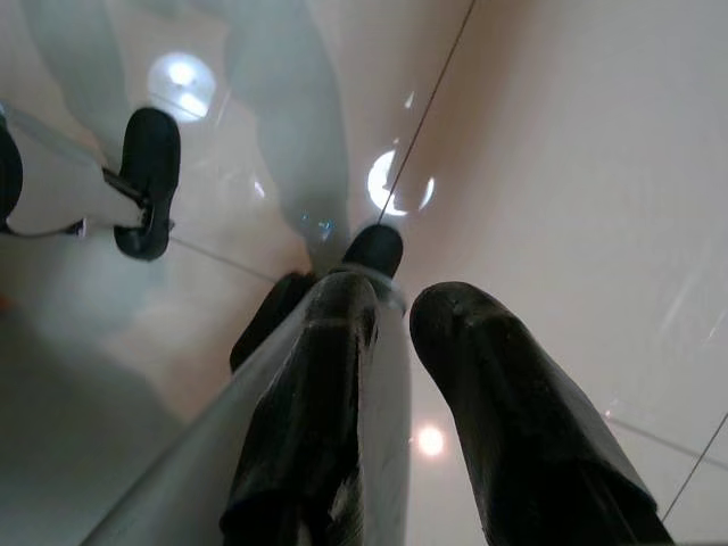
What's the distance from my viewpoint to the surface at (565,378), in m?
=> 0.069 m
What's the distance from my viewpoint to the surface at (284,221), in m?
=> 0.602 m
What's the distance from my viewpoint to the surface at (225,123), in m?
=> 0.583 m
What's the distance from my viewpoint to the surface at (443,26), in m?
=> 0.548 m
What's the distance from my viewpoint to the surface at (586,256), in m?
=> 0.591 m
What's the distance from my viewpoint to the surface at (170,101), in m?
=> 0.583 m
